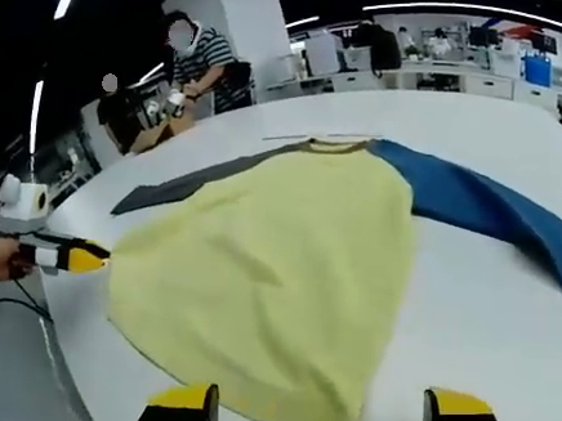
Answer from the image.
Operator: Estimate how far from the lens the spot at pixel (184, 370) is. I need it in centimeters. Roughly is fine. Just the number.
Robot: 17
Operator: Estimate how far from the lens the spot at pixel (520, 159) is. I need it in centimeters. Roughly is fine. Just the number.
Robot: 30
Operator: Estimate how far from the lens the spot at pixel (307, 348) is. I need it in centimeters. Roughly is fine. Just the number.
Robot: 15
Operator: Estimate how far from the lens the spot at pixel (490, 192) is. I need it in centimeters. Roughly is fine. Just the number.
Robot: 22
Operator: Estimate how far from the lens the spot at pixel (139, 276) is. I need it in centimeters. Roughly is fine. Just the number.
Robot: 29
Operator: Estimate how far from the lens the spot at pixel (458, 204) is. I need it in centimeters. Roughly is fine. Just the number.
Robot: 24
